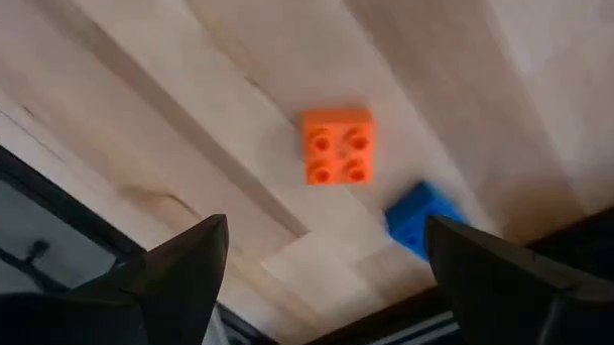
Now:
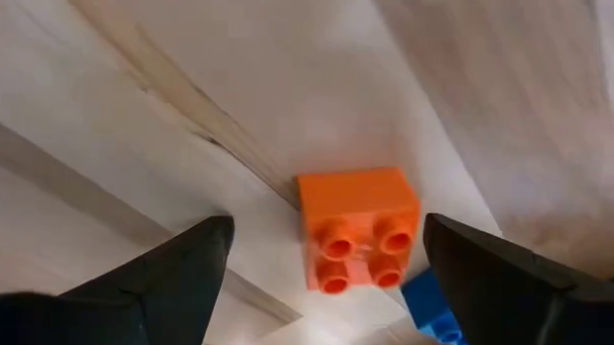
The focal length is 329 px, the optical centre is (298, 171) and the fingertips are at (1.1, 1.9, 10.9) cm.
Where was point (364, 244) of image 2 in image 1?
[339, 147]
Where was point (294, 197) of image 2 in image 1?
[299, 124]
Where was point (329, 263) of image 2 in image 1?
[317, 161]
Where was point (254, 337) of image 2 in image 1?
[275, 249]
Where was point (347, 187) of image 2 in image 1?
[331, 115]
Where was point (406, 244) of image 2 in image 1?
[366, 146]
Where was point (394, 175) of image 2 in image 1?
[364, 112]
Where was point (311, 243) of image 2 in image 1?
[306, 150]
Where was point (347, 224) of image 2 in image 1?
[328, 131]
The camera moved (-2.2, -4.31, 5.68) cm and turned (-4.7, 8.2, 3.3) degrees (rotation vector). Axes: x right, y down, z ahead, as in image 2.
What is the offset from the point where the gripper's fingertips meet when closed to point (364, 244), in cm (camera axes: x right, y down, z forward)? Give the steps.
Same point in image 1: (339, 147)
Lens distortion: small
Corrected for the turn = (339, 147) rotated by (4.7, -8.2, -3.3) degrees = (290, 119)
Parallax in y = 119 - 244 = -125 px
Pixels from centre = 119 - 171 = -52 px
Depth = (focal length * move down - pixels from centre * move ahead) / parallax = (329 * (-4.31) - (-52) * 5.68) / (-125) = (-1417.99 - (-295.36)) / (-125) = -1122.63 / (-125) = 9.0 cm
Right of the camera = (x - centre x) * depth / focal length = (364 - 298) * 9.0 / 329 = 1.8 cm
Down from the camera = (y - centre y) * depth / focal length = (244 - 171) * 9.0 / 329 = 2.0 cm
From the fingertips = (right, down, depth) - fingertips = (1.8, 2.0, 9.0) - (1.1, 1.9, 10.9) = (0.7, 0.1, -1.9) cm
Between the fingers? yes
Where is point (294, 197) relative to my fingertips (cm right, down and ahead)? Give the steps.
Same point in image 1: (299, 124)
Lens distortion: small
Corrected for the turn = (299, 124) rotated by (4.7, -8.2, -3.3) degrees = (248, 97)
Parallax in y = 97 - 197 = -100 px
Pixels from centre = 97 - 171 = -74 px
Depth = (focal length * move down - pixels from centre * move ahead) / parallax = (329 * (-4.31) - (-74) * 5.68) / (-100) = (-1417.99 - (-420.32)) / (-100) = -997.67 / (-100) = 10.0 cm
Right of the camera = (x - centre x) * depth / focal length = (294 - 298) * 10.0 / 329 = -0.1 cm
Down from the camera = (y - centre y) * depth / focal length = (197 - 171) * 10.0 / 329 = 0.8 cm
From the fingertips = (right, down, depth) - fingertips = (-0.1, 0.8, 10.0) - (1.1, 1.9, 10.9) = (-1.2, -1.1, -0.9) cm
Between the fingers? maybe
